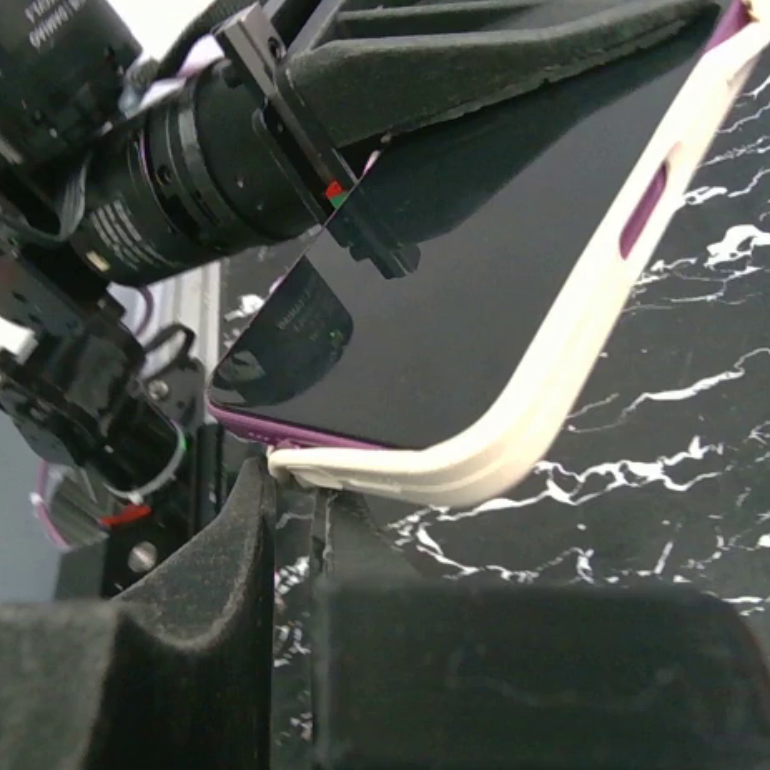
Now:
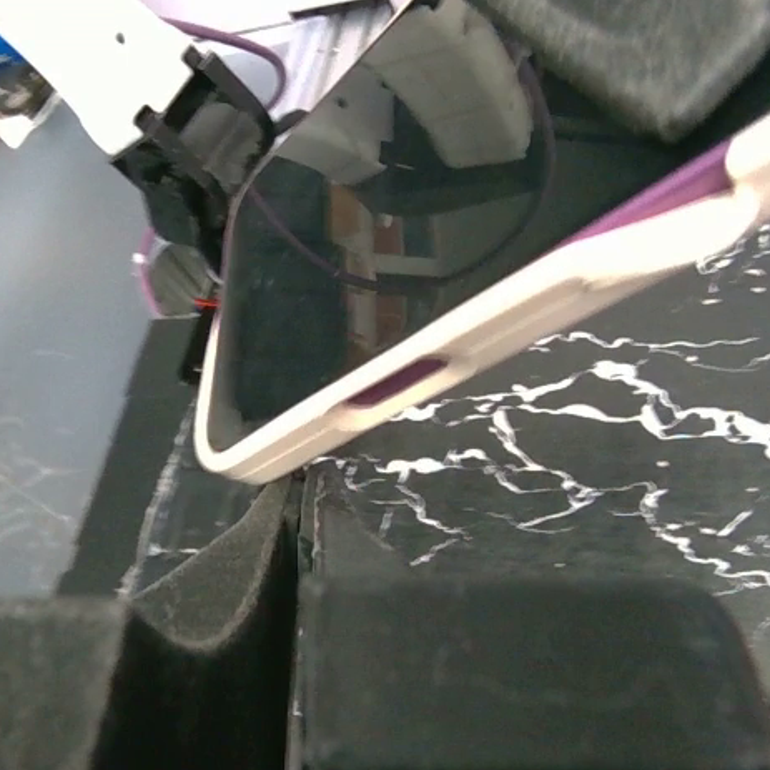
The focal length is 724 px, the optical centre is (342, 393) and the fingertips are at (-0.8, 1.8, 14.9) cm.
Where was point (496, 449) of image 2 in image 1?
[430, 565]
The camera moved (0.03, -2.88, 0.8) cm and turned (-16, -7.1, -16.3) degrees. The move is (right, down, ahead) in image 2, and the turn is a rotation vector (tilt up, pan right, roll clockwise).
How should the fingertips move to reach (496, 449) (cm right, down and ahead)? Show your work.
Match in image 1: (430, 565)
Lens distortion: small
With the camera's turn undone = (430, 565) rotated by (16, 7.1, 16.3) degrees = (495, 394)
Parallax in y = 394 − 449 = -55 px
Pixels from centre = 394 − 393 = 1 px
Depth = (focal length × move down − pixels from centre × move ahead) / parallax = (724 × (-2.88) − 1 × 0.8) / (-55) = (-2085.12 − 0.8) / (-55) = -2085.92 / (-55) = 37.9 cm
Right of the camera = (x − centre x) × depth / focal length = (496 − 342) × 37.9 / 724 = 8.1 cm
Down from the camera = (y − centre y) × depth / focal length = (449 − 393) × 37.9 / 724 = 2.9 cm
Offset = (right, down, depth) − fingertips = (8.1, 2.9, 37.9) − (-0.8, 1.8, 14.9) = (8.9, 1.1, 23.0) cm
Between the fingers? no
